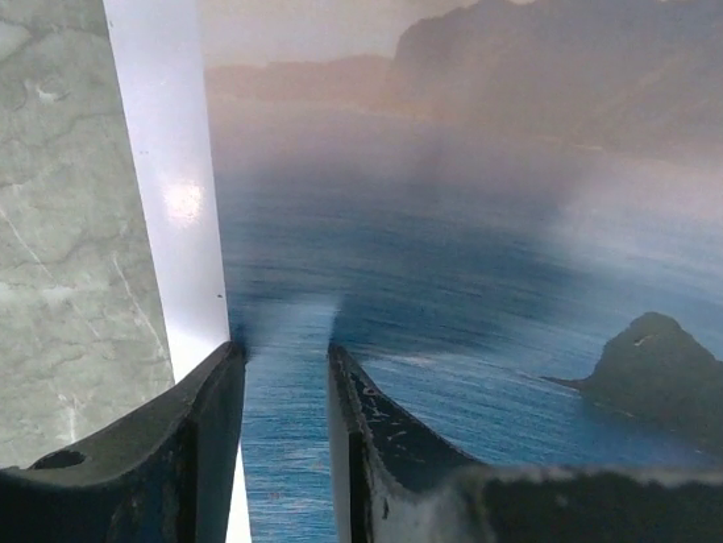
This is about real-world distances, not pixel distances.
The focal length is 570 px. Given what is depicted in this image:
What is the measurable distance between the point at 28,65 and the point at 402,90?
0.072 meters

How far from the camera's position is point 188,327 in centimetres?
14.3

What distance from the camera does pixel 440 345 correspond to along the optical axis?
146 mm

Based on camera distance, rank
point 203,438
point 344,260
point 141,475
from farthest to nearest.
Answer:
1. point 344,260
2. point 203,438
3. point 141,475

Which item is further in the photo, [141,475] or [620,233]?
[620,233]

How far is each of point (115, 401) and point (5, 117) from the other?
0.282 ft

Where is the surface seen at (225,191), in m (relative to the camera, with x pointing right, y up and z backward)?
(-0.030, 0.017, -0.121)

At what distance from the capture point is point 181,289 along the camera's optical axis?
0.446 feet

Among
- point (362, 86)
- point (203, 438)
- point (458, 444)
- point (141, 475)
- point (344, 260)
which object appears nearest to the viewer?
point (141, 475)

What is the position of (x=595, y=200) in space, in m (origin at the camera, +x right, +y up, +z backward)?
(0.048, 0.014, -0.123)

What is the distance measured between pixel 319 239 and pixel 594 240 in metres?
0.060

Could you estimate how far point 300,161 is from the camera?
0.118 m

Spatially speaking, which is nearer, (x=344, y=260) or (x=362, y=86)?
(x=362, y=86)

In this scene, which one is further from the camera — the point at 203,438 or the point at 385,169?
the point at 385,169

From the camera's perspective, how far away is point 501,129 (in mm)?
115

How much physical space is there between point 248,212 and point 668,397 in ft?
0.386

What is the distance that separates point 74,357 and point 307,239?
76 millimetres

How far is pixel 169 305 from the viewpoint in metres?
0.139

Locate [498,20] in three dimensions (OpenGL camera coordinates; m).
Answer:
(0.024, 0.044, -0.103)

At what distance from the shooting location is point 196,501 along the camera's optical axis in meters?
0.085

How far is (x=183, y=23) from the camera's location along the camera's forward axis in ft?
0.329

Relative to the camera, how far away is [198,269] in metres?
0.133
